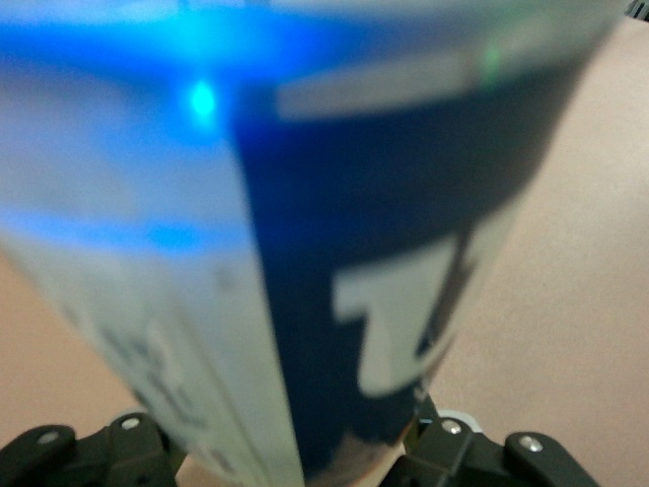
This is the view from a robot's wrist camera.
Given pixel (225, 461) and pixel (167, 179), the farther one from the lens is pixel (225, 461).
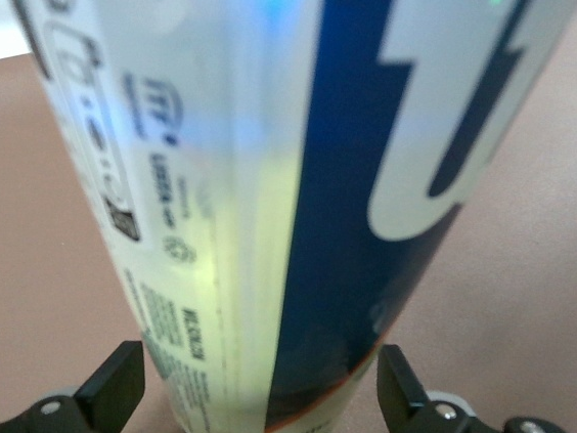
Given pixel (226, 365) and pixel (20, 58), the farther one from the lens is pixel (20, 58).
